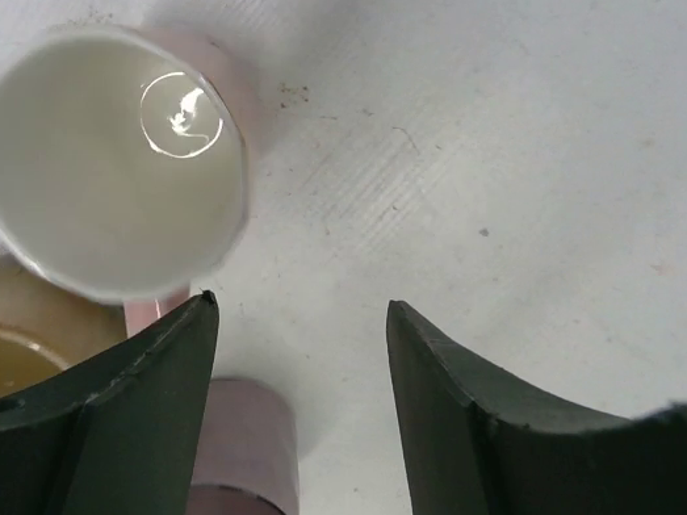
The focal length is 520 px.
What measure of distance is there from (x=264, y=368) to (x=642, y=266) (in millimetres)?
229

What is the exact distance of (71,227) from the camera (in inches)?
6.60

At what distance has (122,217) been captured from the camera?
183 millimetres

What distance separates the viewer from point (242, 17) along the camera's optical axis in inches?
9.07

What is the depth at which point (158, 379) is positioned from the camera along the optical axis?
0.325 feet

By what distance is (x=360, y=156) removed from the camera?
0.263 m

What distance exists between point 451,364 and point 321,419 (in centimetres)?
25.5

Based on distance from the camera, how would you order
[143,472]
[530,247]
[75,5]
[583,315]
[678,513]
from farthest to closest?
1. [583,315]
2. [530,247]
3. [75,5]
4. [143,472]
5. [678,513]

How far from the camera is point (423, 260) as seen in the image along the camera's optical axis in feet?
0.953

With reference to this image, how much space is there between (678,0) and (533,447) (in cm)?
27.3

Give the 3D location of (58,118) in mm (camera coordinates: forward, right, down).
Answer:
(165, -95, -46)

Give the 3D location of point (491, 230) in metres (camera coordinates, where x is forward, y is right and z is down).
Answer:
(0.286, 0.081, -0.015)

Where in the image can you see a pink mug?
(110, 166)

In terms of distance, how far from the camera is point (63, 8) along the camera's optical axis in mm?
222

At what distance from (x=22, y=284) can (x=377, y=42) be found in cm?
19.0

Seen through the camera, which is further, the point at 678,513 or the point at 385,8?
the point at 385,8

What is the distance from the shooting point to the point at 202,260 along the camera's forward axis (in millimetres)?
162

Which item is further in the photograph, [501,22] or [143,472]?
[501,22]
